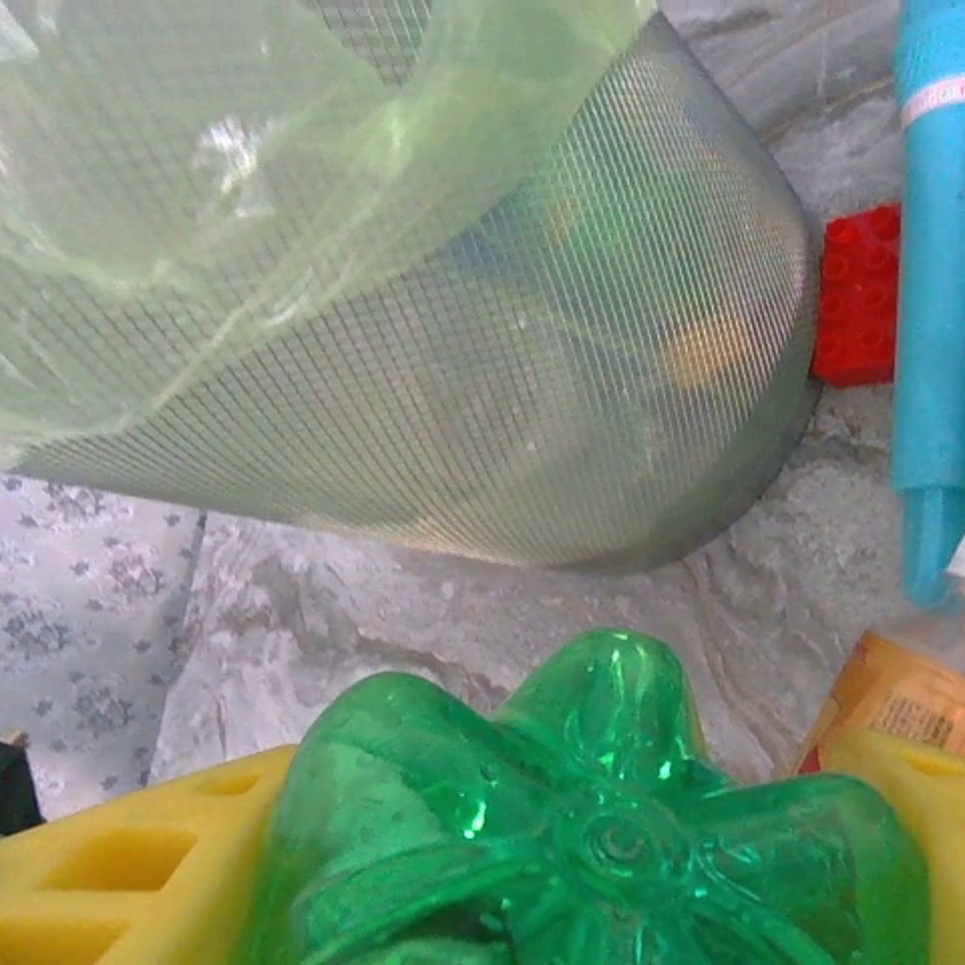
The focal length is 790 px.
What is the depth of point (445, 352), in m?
0.20
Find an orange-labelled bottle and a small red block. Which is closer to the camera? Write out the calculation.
Orange-labelled bottle: pixel (923, 714), depth ≈ 20.0 cm
Small red block: pixel (857, 322), depth ≈ 28.5 cm
Depths: 20.0 < 28.5
Closer: orange-labelled bottle
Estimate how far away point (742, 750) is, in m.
0.29
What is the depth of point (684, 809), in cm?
6.5
